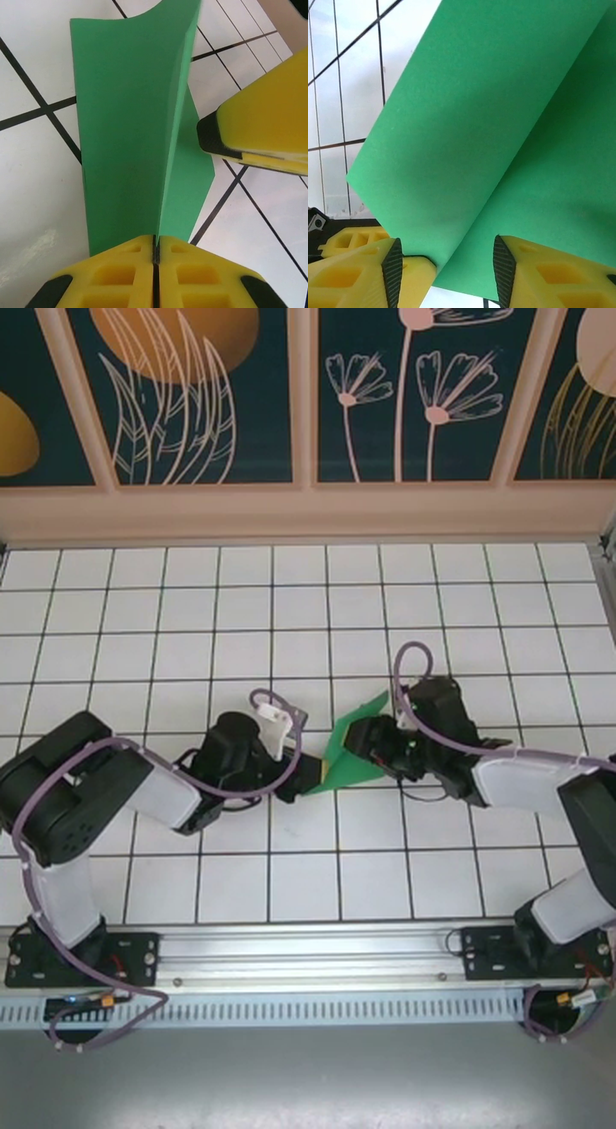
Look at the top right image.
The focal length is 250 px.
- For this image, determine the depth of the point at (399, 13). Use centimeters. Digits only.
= 18.9
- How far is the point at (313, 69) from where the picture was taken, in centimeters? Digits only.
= 35.3
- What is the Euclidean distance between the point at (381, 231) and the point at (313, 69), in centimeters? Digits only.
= 31.6
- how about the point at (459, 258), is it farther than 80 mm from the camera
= Yes.
